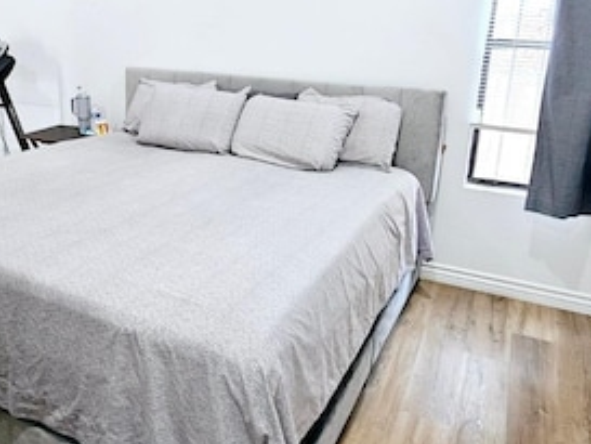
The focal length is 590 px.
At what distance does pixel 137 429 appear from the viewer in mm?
1494

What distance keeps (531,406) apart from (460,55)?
163cm

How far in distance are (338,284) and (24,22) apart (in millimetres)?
3336

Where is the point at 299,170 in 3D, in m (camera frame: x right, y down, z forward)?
(0.00, -0.26, 2.84)

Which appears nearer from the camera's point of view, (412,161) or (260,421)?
(260,421)

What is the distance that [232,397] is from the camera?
1.37 metres

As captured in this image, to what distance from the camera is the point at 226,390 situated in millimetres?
1373

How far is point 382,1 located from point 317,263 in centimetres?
181

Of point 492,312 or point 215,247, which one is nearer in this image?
point 215,247

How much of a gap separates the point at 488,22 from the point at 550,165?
2.46 ft

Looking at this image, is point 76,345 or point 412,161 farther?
point 412,161

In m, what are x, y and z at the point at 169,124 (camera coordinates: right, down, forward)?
(-0.70, -0.54, 3.09)

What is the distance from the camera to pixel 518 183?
3.21 meters

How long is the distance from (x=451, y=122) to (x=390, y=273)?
1.10m

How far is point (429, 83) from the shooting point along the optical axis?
122 inches

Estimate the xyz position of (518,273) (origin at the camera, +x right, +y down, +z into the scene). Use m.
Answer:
(1.11, 0.25, 3.27)

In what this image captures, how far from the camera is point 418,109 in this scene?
10.0 ft

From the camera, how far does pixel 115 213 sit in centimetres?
209

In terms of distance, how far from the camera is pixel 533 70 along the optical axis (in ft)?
9.84

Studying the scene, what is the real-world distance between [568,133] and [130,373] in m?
2.30

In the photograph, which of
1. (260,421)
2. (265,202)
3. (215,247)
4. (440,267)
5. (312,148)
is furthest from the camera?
(440,267)

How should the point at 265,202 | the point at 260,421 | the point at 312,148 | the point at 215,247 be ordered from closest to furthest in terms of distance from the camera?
the point at 260,421 → the point at 215,247 → the point at 265,202 → the point at 312,148

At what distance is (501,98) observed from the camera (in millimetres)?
3077
